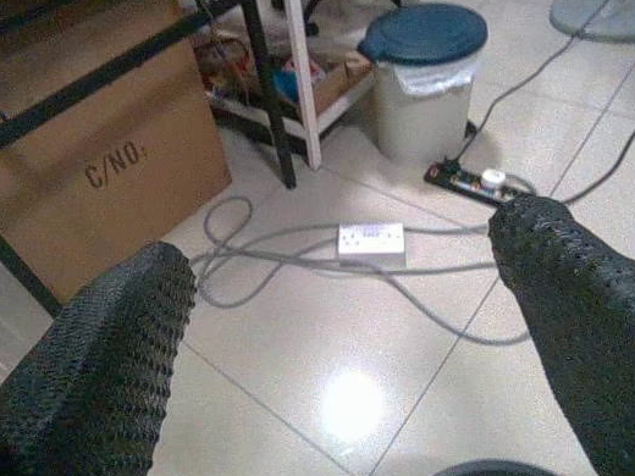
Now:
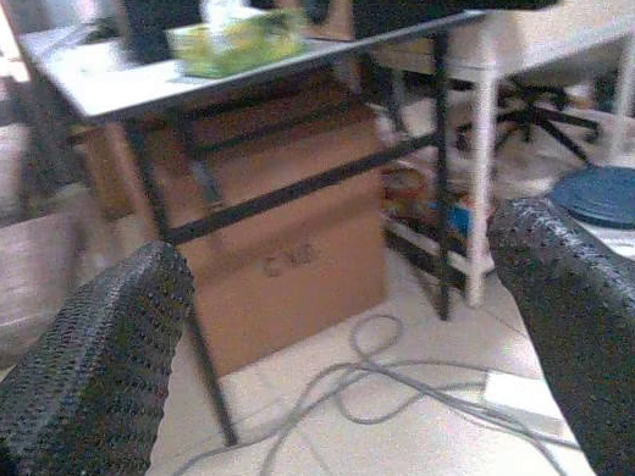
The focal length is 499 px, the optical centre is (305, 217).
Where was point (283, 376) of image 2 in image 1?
hidden
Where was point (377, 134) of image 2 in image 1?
[177, 1]
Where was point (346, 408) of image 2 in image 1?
[212, 297]
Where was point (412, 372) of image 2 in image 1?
[269, 246]
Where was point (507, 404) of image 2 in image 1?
[358, 252]
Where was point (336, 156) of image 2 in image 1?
[135, 35]
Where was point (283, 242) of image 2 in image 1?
[100, 145]
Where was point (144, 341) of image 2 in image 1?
on the gripper
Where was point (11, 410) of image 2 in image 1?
on the gripper
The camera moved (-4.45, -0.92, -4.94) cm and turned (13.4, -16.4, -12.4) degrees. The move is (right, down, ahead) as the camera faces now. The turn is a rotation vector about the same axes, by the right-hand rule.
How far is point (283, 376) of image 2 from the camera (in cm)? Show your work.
In image 1: hidden, so can't triangulate
Depth ≈ 109.7 cm
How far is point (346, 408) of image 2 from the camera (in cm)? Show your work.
In image 1: (212, 297)
Lens distortion: small
Without the rotation = (212, 297) rotated by (-13.4, 16.4, 12.4) degrees = (325, 413)
Shift in x = 325 − 346 = -21 px
Pixels from centre = 325 − 305 = 20 px
Depth = (focal length × move right − pixels from centre × move ahead) / shift = (499 × (-4.45) − 20 × (-4.94)) / (-21) = (-2220.55 − (-98.8)) / (-21) = -2121.75 / (-21) = 101.0 cm
